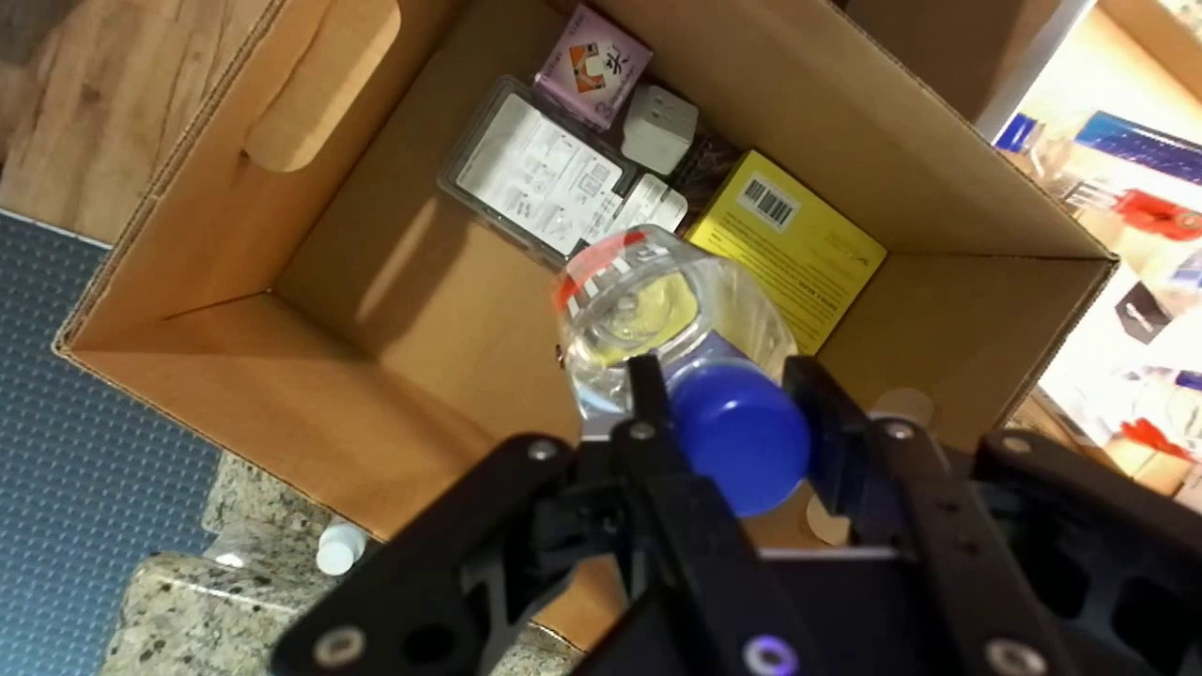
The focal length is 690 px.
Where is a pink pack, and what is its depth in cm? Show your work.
Position in the image: (593, 66)
Edges: (554, 45), (631, 91)
Apparent span = √((631 - 554)² + (91 - 45)²) = 90 px
True span ≈ 6.1 cm
Depth = focal length × true span / apparent span = 690 × 6.1 / 90 = 46.8 cm
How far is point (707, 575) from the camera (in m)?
0.08
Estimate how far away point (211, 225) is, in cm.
34.9
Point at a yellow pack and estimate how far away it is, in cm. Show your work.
Position in the image: (798, 244)
Edges: (712, 200), (850, 305)
Apparent span = √((850 - 712)² + (305 - 200)²) = 173 px
True span ≈ 14.1 cm
Depth = focal length × true span / apparent span = 690 × 14.1 / 173 = 56.2 cm
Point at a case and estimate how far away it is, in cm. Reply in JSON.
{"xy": [540, 164], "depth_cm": 52.2}
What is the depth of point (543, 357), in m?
0.57
